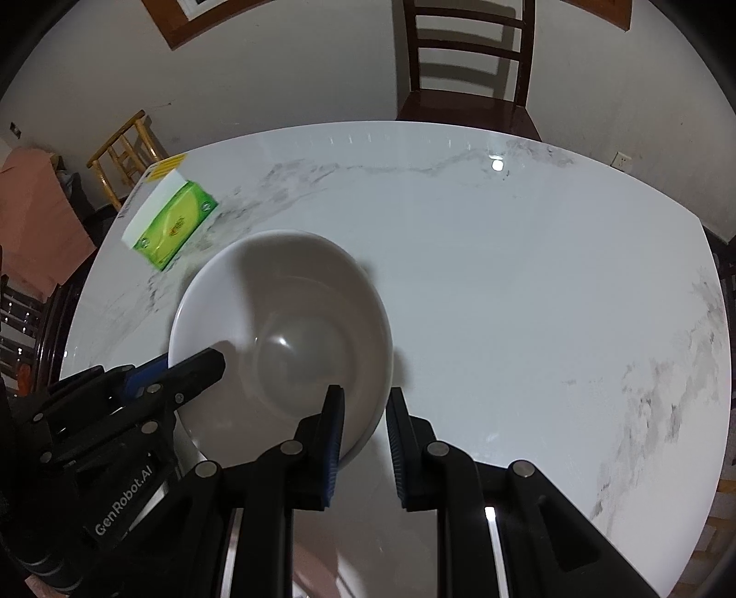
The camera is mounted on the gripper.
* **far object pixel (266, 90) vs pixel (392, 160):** pixel (266, 90)
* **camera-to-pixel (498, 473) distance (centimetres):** 6.7
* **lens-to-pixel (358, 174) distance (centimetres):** 32.6
